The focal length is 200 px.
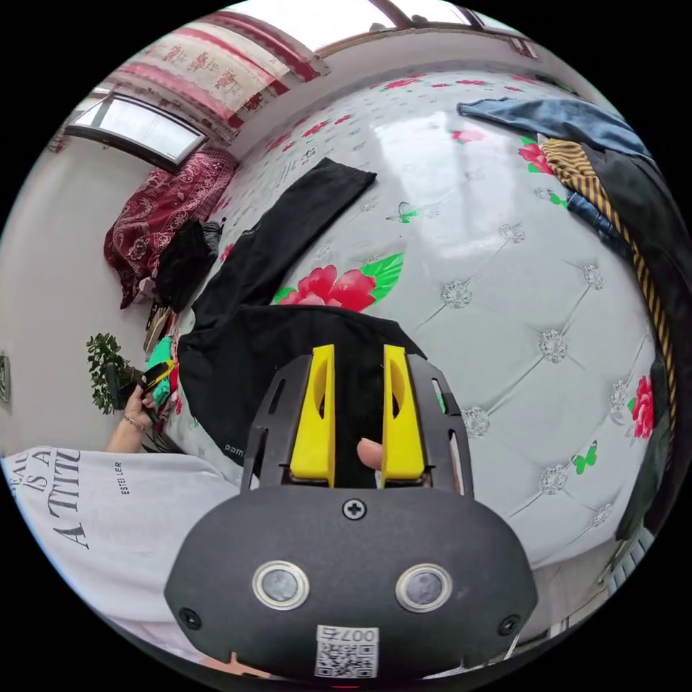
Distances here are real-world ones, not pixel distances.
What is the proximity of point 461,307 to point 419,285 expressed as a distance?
0.233 ft

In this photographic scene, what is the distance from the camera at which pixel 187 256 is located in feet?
2.273

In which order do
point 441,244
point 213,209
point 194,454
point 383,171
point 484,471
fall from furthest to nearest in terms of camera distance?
point 213,209 → point 194,454 → point 383,171 → point 441,244 → point 484,471

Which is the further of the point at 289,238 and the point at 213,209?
the point at 213,209

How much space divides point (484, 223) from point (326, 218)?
33.5cm

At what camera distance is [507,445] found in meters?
0.189

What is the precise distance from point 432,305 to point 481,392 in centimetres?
13.5

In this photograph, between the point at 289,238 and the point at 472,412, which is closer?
the point at 472,412

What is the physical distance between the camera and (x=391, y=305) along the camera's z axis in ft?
0.991

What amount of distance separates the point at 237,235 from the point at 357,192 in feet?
2.009

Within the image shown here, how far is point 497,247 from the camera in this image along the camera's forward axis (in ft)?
0.765

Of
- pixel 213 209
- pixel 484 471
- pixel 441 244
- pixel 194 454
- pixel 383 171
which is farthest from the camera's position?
pixel 213 209

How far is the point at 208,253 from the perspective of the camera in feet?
2.457

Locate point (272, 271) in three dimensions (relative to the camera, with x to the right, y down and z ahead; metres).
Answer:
(-0.185, -0.201, 0.457)

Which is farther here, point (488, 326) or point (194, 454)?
point (194, 454)

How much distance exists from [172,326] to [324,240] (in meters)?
1.170

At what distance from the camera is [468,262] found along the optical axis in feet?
0.835

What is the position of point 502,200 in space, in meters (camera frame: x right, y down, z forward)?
(0.273, -0.270, 0.232)

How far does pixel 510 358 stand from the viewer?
208 mm

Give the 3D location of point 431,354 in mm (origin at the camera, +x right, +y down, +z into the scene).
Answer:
(112, 2, 259)

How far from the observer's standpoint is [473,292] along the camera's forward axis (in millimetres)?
245

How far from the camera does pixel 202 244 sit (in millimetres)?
721

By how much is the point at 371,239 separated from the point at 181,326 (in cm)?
105.4
